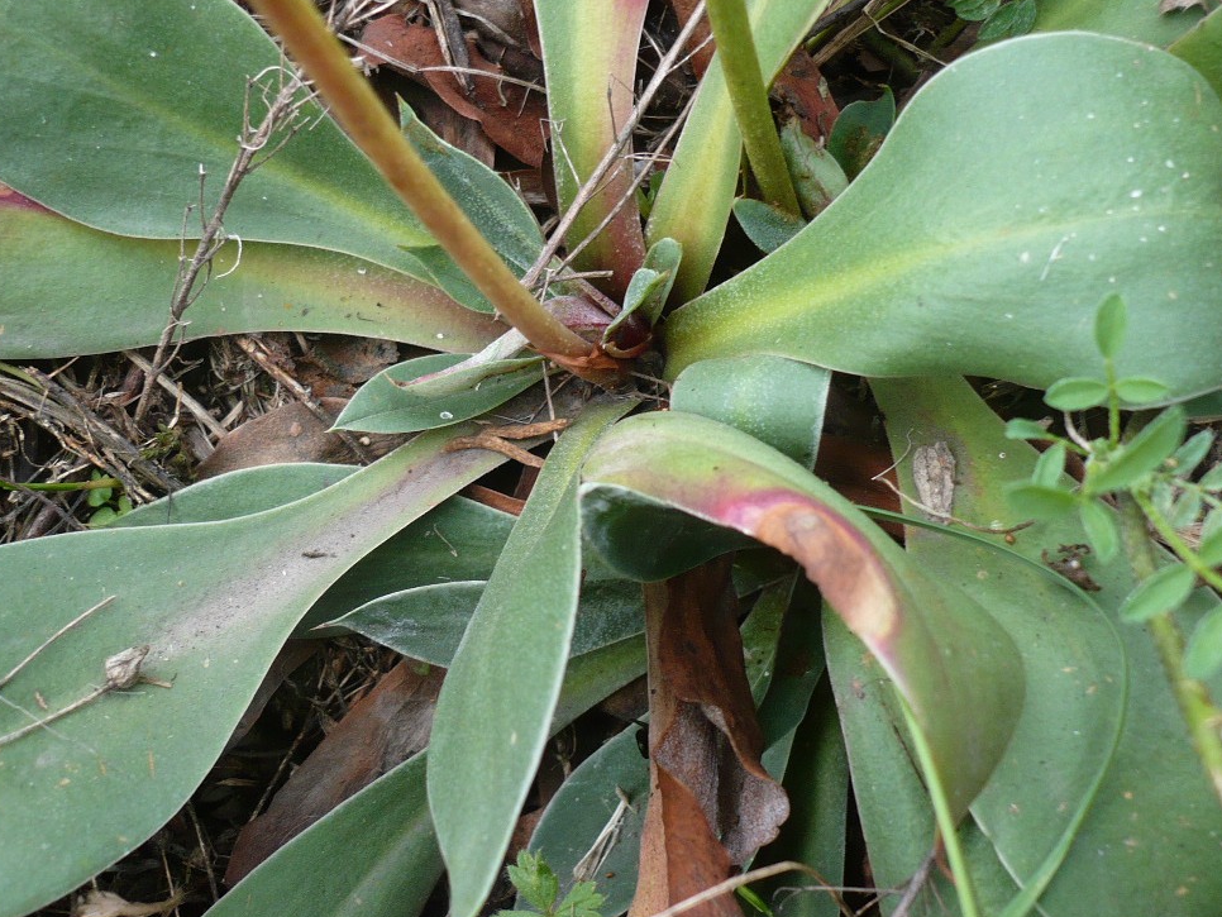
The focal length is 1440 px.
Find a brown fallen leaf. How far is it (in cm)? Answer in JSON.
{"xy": [345, 760], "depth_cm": 26.8}
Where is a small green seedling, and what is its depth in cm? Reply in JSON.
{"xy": [545, 910], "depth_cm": 23.3}
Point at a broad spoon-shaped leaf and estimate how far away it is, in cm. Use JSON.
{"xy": [15, 248], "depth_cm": 26.9}
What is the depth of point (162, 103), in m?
0.26
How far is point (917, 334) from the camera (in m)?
0.22
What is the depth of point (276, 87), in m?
0.27
